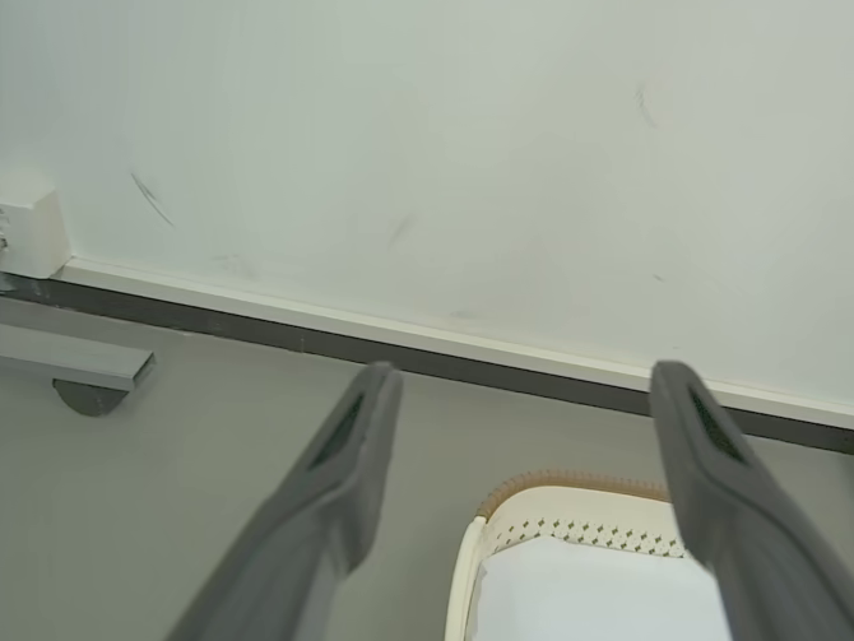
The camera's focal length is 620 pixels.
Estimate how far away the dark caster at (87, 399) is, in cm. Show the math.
Actual size: about 6.0 cm
Endpoints: (59, 395), (119, 405)
Size in the image = sqrt((119 - 59)^2 + (405 - 395)^2) = 61 px
Depth = focal length * actual size / size in the image = 620 * 6.0 / 61 = 61.0 cm
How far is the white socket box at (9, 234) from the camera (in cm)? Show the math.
Actual size: about 10.8 cm
Endpoints: (7, 171), (11, 273)
Size in the image = sqrt((11 - 7)^2 + (273 - 171)^2) = 102 px
Depth = focal length * actual size / size in the image = 620 * 10.8 / 102 = 65.6 cm
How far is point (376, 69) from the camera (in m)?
0.559
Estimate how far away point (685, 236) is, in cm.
63.9
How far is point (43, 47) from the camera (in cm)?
56.3
